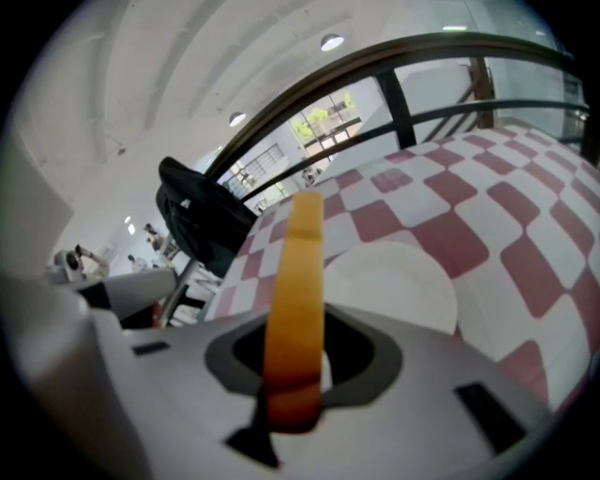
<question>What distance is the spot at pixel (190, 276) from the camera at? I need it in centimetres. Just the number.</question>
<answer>73.3</answer>
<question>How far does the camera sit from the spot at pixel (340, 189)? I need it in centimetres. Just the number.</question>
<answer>31.5</answer>
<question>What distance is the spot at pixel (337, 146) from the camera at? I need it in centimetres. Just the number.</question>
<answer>42.2</answer>
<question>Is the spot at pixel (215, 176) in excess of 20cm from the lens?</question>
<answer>Yes.</answer>
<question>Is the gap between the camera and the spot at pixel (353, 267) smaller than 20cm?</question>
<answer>Yes.</answer>
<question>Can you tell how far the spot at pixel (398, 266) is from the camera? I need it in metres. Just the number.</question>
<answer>0.136</answer>
